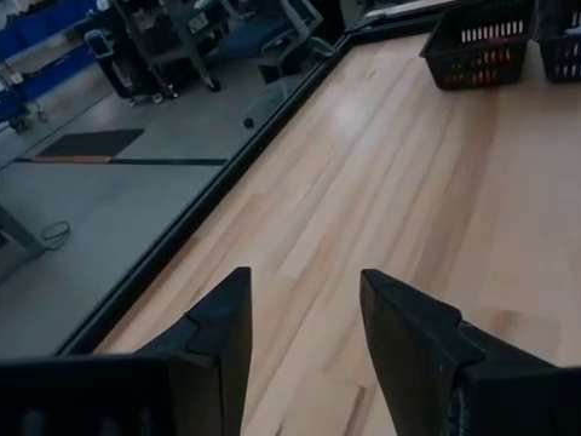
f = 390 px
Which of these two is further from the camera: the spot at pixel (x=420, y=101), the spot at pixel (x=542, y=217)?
The spot at pixel (x=420, y=101) is the more distant one.
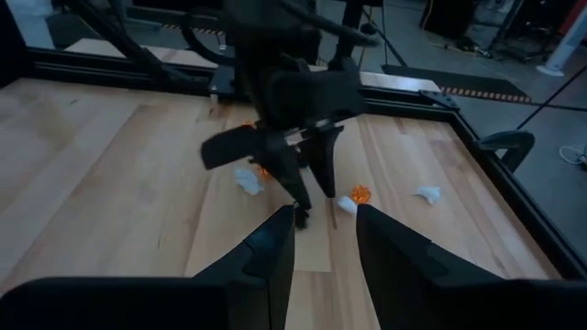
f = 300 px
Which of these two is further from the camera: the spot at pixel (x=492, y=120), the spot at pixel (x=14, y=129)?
The spot at pixel (x=492, y=120) is the more distant one.
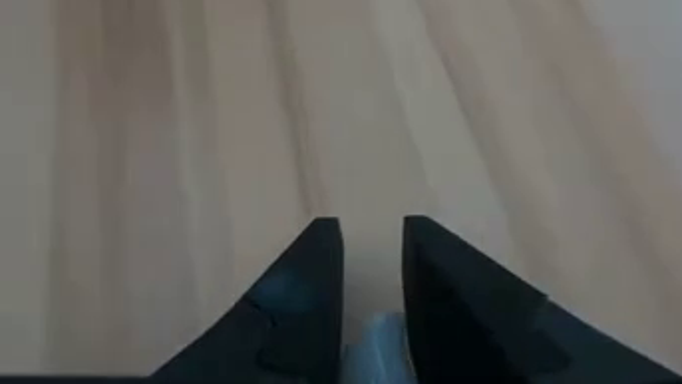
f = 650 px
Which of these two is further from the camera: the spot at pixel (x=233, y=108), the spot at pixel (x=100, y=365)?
The spot at pixel (x=233, y=108) is the more distant one.
